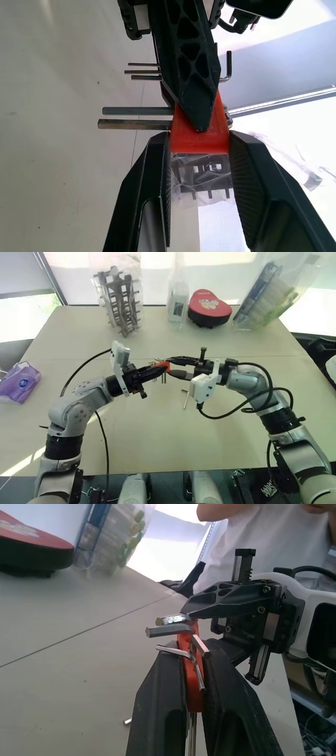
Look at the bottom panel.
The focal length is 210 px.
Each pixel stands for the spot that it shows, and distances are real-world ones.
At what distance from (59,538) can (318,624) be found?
538mm

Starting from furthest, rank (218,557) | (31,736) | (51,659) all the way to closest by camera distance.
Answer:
(218,557) → (51,659) → (31,736)

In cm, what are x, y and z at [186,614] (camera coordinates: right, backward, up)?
(0.9, -9.4, 0.7)

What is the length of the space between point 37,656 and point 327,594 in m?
0.297

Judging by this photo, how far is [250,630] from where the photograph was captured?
0.155 m

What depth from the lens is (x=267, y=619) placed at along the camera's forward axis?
0.145 meters

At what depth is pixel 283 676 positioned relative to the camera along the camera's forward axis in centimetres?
49.8

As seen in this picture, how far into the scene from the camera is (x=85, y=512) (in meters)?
0.504

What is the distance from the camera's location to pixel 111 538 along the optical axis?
55.2 cm

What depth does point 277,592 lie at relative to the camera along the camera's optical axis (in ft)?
0.442

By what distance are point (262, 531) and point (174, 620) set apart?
77.2cm

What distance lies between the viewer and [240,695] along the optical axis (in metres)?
0.064

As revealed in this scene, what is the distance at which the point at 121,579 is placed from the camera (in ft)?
2.046

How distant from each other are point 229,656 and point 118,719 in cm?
14.5

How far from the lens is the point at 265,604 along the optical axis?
5.44 inches

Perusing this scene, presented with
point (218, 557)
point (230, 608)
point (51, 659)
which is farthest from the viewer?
point (218, 557)

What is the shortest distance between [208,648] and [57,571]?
50.7 centimetres

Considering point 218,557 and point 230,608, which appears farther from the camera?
point 218,557

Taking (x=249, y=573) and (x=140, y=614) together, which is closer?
(x=249, y=573)

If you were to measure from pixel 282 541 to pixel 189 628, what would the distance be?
2.503 ft

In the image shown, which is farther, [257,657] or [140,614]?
[140,614]

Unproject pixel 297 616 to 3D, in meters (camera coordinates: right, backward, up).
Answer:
(0.090, -0.142, 0.009)

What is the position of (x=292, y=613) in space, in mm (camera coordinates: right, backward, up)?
(83, -137, 11)
